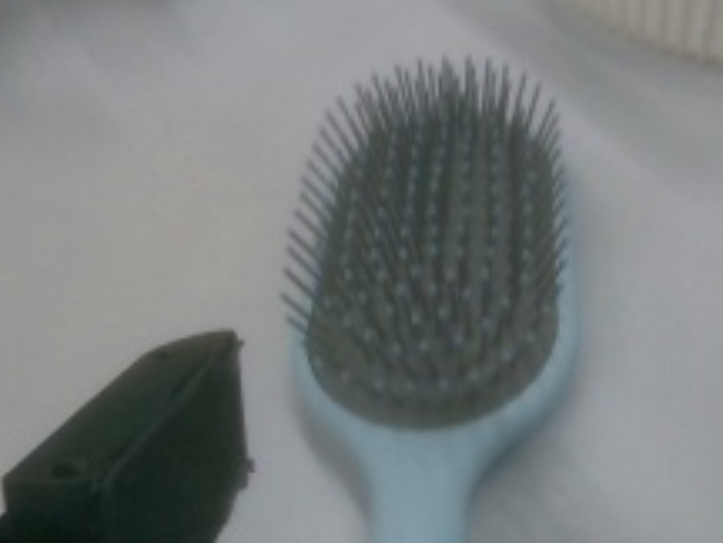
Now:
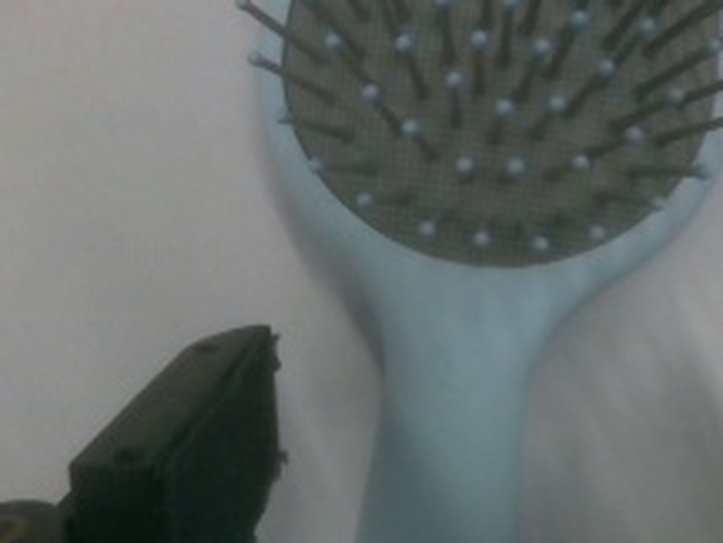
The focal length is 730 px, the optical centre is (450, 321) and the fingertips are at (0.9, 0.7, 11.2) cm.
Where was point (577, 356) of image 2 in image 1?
[510, 506]
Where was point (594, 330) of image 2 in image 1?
[519, 486]
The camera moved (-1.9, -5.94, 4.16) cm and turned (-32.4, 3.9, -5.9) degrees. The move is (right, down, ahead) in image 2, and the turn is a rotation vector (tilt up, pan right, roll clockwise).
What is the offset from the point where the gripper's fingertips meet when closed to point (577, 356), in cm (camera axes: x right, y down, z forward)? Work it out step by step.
Match in image 1: (510, 506)
Lens distortion: small
Corrected for the turn = (510, 506) rotated by (32.4, -3.9, 5.9) degrees = (462, 85)
Disparity in y = 85 − 356 = -271 px
Pixels from centre = 85 − 321 = -236 px
Depth = (focal length × move down − pixels from centre × move ahead) / disparity = (730 × (-5.94) − (-236) × 4.16) / (-271) = (-4336.2 − (-981.76)) / (-271) = -3354.44 / (-271) = 12.4 cm
Right of the camera = (x − centre x) × depth / focal length = (577 − 450) × 12.4 / 730 = 2.2 cm
Down from the camera = (y − centre y) × depth / focal length = (356 − 321) × 12.4 / 730 = 0.6 cm
Offset = (right, down, depth) − fingertips = (2.2, 0.6, 12.4) − (0.9, 0.7, 11.2) = (1.3, -0.1, 1.2) cm
Would the fingertips close on that exact spot? maybe
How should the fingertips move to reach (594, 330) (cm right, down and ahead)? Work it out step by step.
Match in image 1: (519, 486)
Lens distortion: small
Corrected for the turn = (519, 486) rotated by (32.4, -3.9, 5.9) degrees = (474, 65)
Disparity in y = 65 − 330 = -265 px
Pixels from centre = 65 − 321 = -256 px
Depth = (focal length × move down − pixels from centre × move ahead) / disparity = (730 × (-5.94) − (-256) × 4.16) / (-265) = (-4336.2 − (-1064.96)) / (-265) = -3271.24 / (-265) = 12.3 cm
Right of the camera = (x − centre x) × depth / focal length = (594 − 450) × 12.3 / 730 = 2.4 cm
Down from the camera = (y − centre y) × depth / focal length = (330 − 321) × 12.3 / 730 = 0.2 cm
Offset = (right, down, depth) − fingertips = (2.4, 0.2, 12.3) − (0.9, 0.7, 11.2) = (1.5, -0.5, 1.1) cm
Would the fingertips close on that exact spot? maybe
